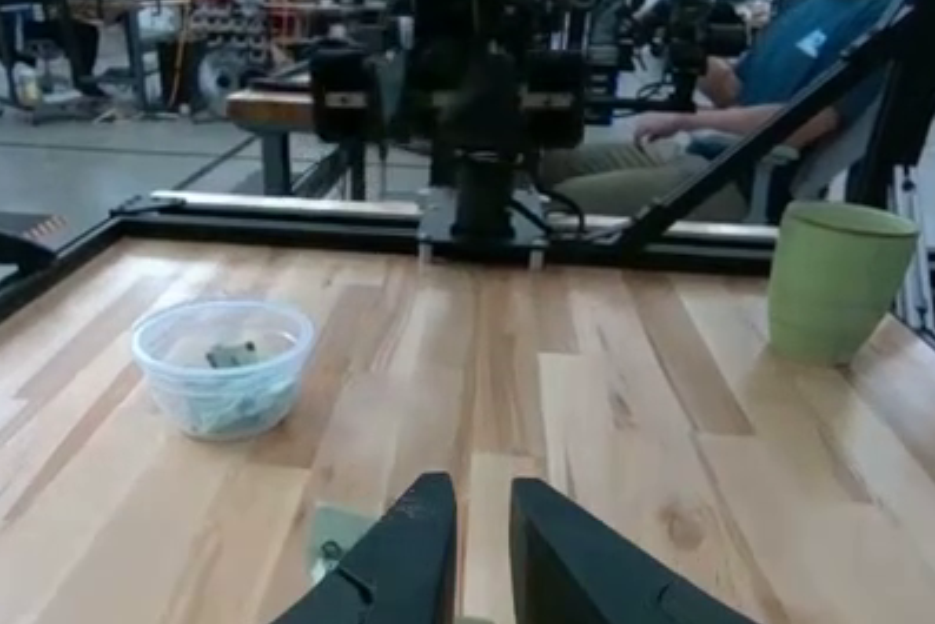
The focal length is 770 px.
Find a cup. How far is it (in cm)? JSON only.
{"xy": [846, 246], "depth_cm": 51.7}
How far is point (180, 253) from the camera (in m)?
0.729
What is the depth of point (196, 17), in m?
4.106
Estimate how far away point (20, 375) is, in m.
0.498
